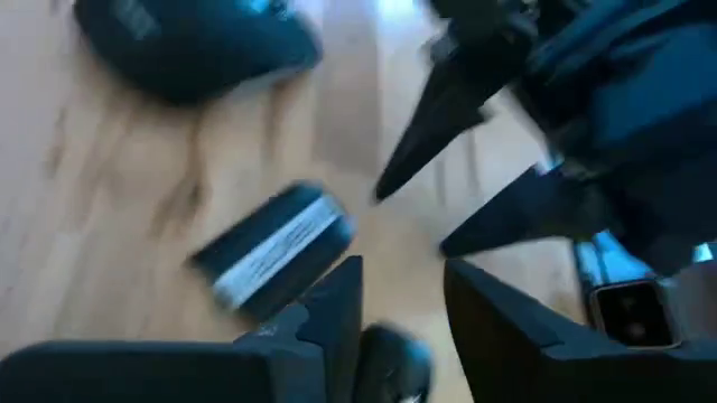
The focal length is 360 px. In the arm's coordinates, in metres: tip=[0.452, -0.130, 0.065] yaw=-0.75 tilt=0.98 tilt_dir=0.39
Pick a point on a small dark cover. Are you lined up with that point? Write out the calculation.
Small dark cover: pixel (275, 252)
Going straight down, the gripper lands at: (305, 310)
Offset right in the image ≈ -0.022 m
Offset up in the image ≈ 0.018 m
Image right, in the arm's axes = (cos(yaw), sin(yaw)) = (cos(-0.75), sin(-0.75)) = (0.732, -0.682)
Image up, in the arm's axes = (-sin(yaw), cos(yaw)) = (0.682, 0.732)
Move = offset right × image right + offset up × image up = -0.022 × (0.732, -0.682) + 0.018 × (0.682, 0.732) = (-0.004, 0.028) m
New position = tip + move = (0.452, -0.130) + (-0.004, 0.028) = (0.448, -0.102) m
Distance to move = √((-0.004)² + 0.028²) = 0.028 m
Lined up (within 0.02 m)? 0.028 ≥ 0.02, so no
